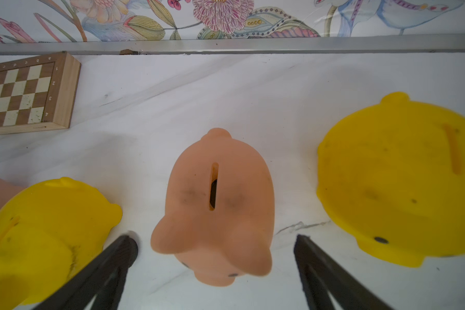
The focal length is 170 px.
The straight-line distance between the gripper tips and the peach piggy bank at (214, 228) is 0.02 m.
